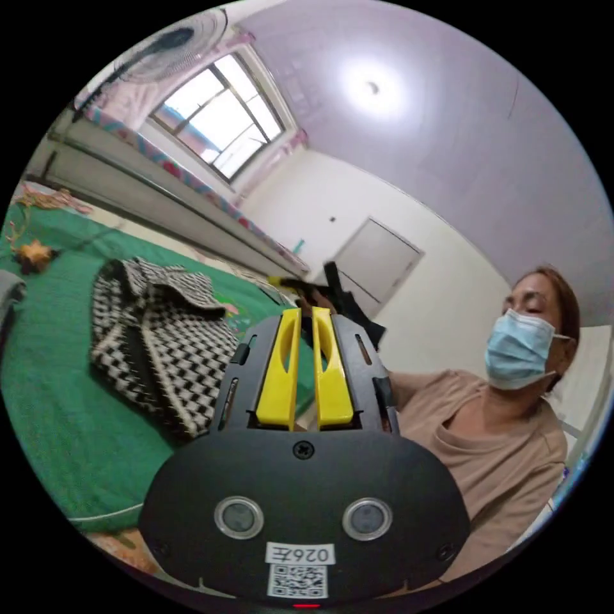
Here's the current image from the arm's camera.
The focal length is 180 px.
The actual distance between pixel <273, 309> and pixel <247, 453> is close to 125.7 cm.
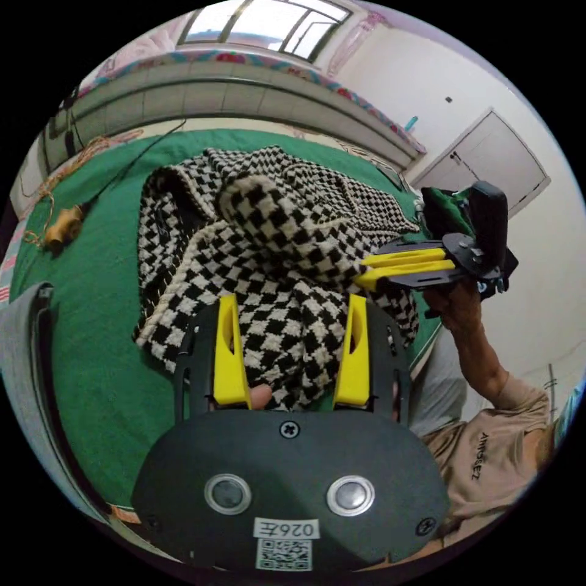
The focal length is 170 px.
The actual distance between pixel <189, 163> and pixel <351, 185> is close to 43.7 cm.
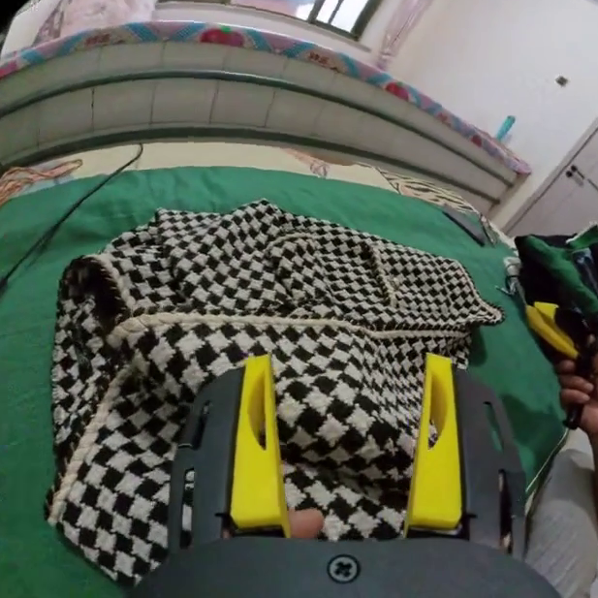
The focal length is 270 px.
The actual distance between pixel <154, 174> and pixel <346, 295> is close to 47.9 cm.
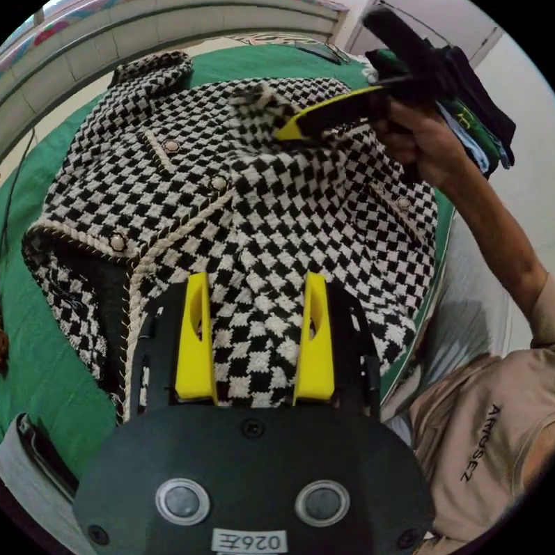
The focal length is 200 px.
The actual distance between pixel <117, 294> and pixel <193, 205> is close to 13.6 cm.
